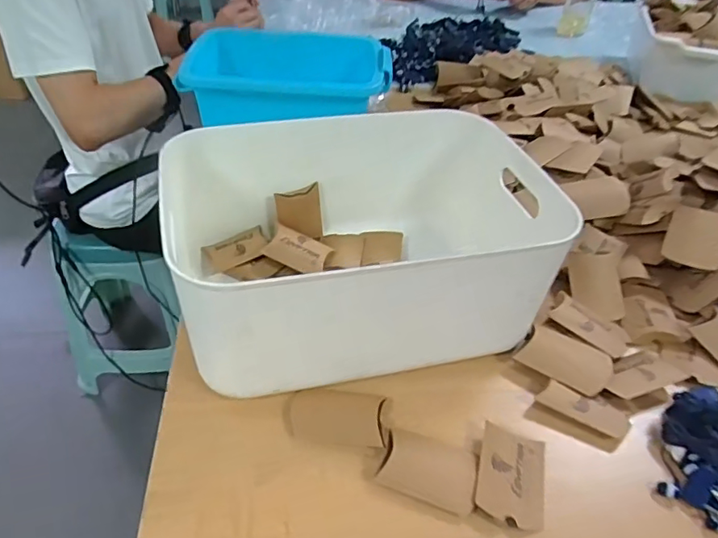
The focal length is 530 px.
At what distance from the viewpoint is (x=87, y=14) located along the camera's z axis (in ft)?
2.901

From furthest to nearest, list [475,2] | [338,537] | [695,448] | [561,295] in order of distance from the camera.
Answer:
[475,2]
[561,295]
[695,448]
[338,537]

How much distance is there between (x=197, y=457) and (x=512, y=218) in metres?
0.412

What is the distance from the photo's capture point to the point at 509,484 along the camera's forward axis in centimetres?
44.6

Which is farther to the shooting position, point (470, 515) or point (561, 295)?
point (561, 295)

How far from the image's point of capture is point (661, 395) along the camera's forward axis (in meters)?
0.552

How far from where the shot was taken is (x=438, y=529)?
0.420 meters

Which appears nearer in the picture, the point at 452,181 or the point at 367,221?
the point at 452,181

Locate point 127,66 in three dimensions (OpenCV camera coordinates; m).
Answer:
(-0.436, -0.380, 0.998)

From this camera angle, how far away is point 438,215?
700 millimetres

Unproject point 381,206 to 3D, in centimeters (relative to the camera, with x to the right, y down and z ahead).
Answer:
(3.0, -8.5, 73.6)

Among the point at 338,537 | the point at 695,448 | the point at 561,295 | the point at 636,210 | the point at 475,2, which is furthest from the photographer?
the point at 475,2

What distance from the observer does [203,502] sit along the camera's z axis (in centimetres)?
42.9

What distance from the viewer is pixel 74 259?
3.806 feet

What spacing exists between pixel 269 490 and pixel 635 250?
1.700ft

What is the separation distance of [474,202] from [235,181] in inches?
11.54

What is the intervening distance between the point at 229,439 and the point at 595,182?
588 millimetres

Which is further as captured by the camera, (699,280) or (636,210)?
(636,210)

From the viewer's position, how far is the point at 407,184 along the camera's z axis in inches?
28.17

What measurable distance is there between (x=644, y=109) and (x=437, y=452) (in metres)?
0.881

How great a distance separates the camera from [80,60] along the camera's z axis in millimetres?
856

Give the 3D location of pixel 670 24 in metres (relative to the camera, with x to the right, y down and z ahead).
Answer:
(0.661, -0.518, 1.173)
